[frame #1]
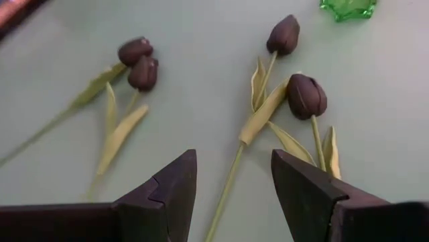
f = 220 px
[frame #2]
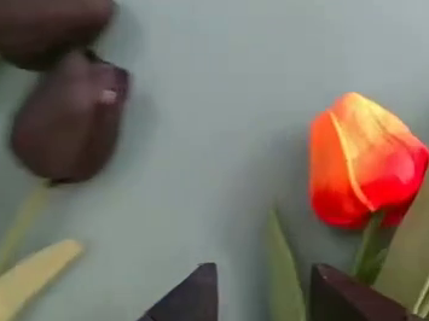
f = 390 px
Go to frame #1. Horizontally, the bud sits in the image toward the right.
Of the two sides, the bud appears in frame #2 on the left.
